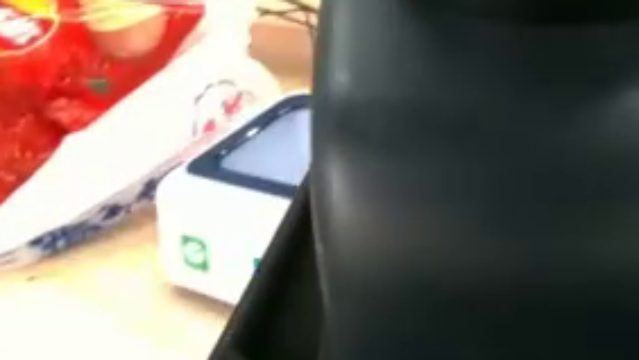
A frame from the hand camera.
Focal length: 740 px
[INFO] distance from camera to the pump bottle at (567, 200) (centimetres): 4.8
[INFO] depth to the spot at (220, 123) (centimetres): 44.7
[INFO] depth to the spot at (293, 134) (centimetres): 36.8
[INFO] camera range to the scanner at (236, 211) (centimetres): 31.8
